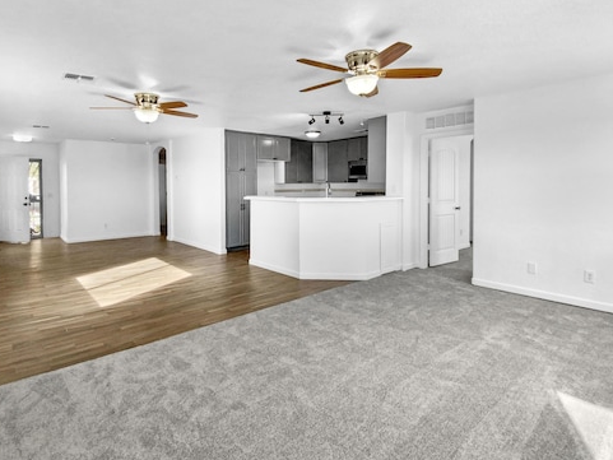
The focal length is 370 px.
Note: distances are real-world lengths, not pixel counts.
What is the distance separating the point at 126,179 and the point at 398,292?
7.72m

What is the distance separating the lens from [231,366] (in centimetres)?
275

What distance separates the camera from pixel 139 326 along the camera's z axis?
349cm

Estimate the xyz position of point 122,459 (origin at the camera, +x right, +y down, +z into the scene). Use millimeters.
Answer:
(-896, 1108, 1805)

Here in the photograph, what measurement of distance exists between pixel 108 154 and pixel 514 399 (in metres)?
9.52

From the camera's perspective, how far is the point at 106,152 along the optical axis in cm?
889

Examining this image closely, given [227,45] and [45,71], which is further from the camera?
[45,71]

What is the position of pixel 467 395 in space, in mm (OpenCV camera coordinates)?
(1006, 1040, 2455)

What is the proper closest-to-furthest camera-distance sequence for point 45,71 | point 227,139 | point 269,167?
point 45,71 → point 227,139 → point 269,167

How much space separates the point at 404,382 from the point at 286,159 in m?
6.72

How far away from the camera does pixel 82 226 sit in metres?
8.69

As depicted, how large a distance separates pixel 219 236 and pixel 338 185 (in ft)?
9.41

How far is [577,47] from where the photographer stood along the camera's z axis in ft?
10.3

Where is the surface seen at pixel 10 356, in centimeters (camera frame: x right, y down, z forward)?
(-236, 100, 286)

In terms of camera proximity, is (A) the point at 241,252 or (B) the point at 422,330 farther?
(A) the point at 241,252

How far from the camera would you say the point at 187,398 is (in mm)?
2330

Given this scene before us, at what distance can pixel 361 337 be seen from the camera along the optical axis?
3329mm

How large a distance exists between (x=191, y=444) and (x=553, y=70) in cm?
447

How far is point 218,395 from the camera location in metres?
2.37

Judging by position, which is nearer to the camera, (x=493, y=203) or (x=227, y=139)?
(x=493, y=203)

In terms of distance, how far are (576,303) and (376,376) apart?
3045 mm

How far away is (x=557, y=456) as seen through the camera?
1947mm

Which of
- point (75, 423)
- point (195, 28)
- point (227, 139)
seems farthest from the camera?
point (227, 139)
